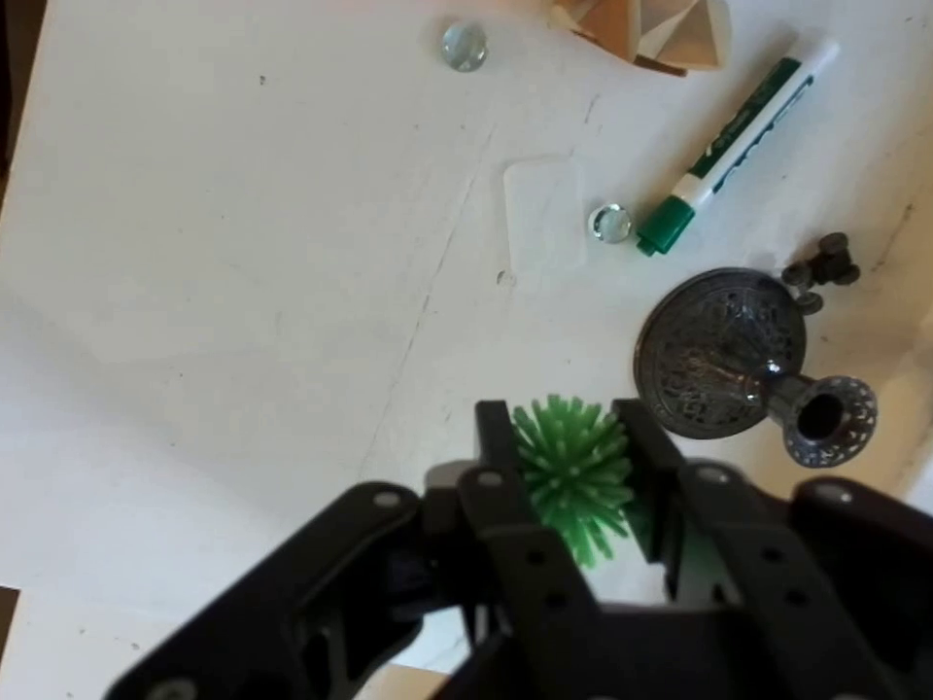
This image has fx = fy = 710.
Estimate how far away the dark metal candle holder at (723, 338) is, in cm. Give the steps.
Real size ≈ 7.9 cm
Opposite edges: (688, 437), (805, 337)
Apparent size = √((805 - 688)² + (437 - 337)²) = 154 px
Depth = focal length · real size / apparent size = 710 · 7.9 / 154 = 36.4 cm
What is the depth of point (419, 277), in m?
0.33
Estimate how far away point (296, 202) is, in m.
0.31
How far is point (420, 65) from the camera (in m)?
0.30
